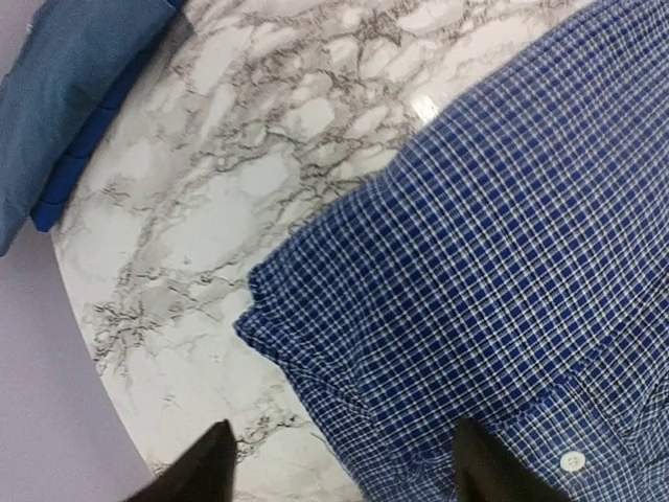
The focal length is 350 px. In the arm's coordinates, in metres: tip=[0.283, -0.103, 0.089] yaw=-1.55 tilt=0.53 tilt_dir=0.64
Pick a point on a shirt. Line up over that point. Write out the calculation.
Shirt: pixel (486, 284)
Where the gripper would land: (386, 380)
Error right in the picture: about 0.041 m
Error up in the picture: about 0.041 m
Picture right, in the arm's axes = (cos(yaw), sin(yaw)) = (cos(-1.55), sin(-1.55)) = (0.021, -1.000)
Picture up, in the arm's axes = (-sin(yaw), cos(yaw)) = (1.000, 0.021)
Move = error right * picture right + error up * picture up = 0.041 * (0.021, -1.000) + 0.041 * (1.000, 0.021) = (0.042, -0.040) m
New position = tip + move = (0.283, -0.103) + (0.042, -0.040) = (0.325, -0.143) m
Distance to move = sqrt(0.042^2 + (-0.040)^2) = 0.058 m
Lined up to begin with (within 0.02 m)? 0.058 >= 0.02, so no
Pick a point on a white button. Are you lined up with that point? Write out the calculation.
White button: pixel (572, 460)
Where the gripper would land: (386, 380)
Error right in the picture: about 0.091 m
Error up in the picture: about -0.044 m
Picture right, in the arm's axes = (cos(yaw), sin(yaw)) = (cos(-1.55), sin(-1.55)) = (0.021, -1.000)
Picture up, in the arm's axes = (-sin(yaw), cos(yaw)) = (1.000, 0.021)
Move = error right * picture right + error up * picture up = 0.091 * (0.021, -1.000) + (-0.044) * (1.000, 0.021) = (-0.042, -0.092) m
New position = tip + move = (0.283, -0.103) + (-0.042, -0.092) = (0.241, -0.195) m
Distance to move = sqrt((-0.042)^2 + (-0.092)^2) = 0.101 m
Lined up (within 0.02 m)? 0.101 >= 0.02, so no
